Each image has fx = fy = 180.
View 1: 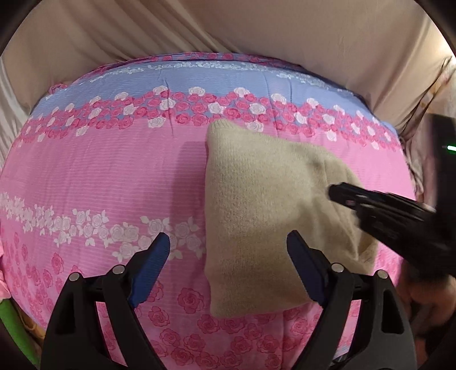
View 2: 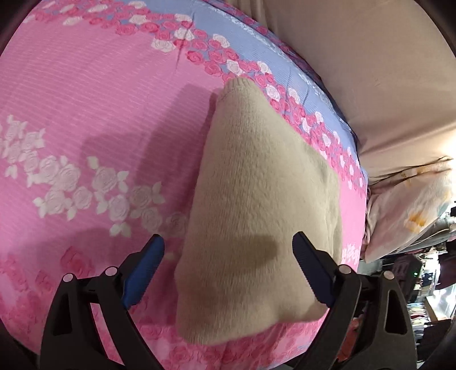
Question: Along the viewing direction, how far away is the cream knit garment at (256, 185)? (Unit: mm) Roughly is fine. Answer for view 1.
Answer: 193 millimeters

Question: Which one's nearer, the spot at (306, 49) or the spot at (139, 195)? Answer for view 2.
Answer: the spot at (139, 195)

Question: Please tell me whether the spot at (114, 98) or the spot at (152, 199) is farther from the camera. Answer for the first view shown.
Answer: the spot at (114, 98)

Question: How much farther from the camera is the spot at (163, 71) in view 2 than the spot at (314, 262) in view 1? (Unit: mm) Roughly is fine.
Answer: 99 millimeters

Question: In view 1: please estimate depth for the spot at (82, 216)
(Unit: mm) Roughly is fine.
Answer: 218 millimeters

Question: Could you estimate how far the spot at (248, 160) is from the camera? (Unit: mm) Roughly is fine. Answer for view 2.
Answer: 136 millimeters

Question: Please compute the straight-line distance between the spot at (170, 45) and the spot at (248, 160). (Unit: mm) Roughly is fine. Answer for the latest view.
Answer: 218 millimeters

